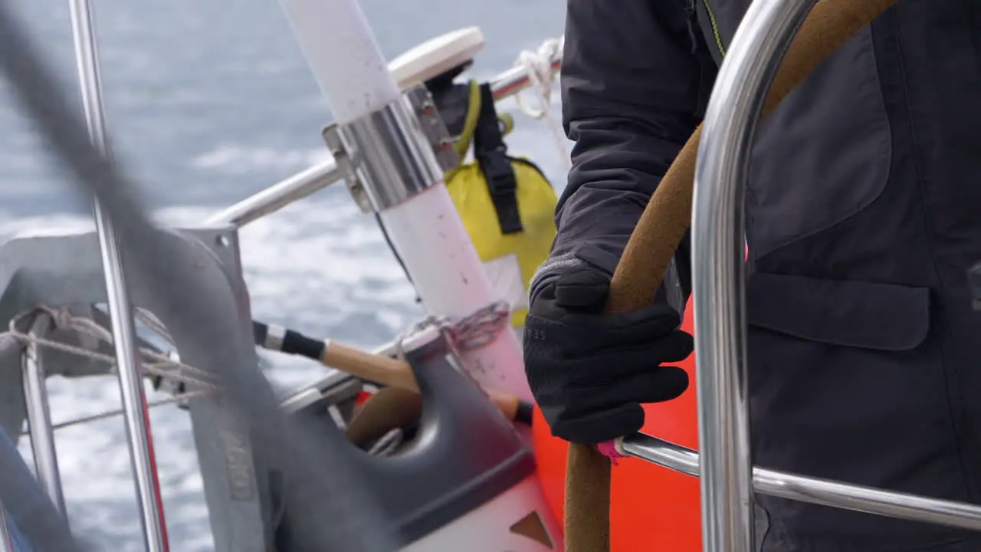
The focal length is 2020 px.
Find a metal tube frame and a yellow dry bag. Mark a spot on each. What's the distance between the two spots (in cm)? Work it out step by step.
Metal tube frame: pixel (335, 170), depth ≈ 211.4 cm
Yellow dry bag: pixel (503, 202), depth ≈ 229.3 cm
Difference across the image ≈ 17.9 cm
Depth difference = 229.3 - 211.4 = 17.9 cm
Straight-line distance = √(difference across the image² + depth difference²) = √(17.9² + 17.9²) = 25.3 cm
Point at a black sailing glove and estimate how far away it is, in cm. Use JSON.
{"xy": [599, 359], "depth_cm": 128.3}
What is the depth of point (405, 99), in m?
2.024
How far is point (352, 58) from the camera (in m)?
1.955
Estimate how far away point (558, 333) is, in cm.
129.9
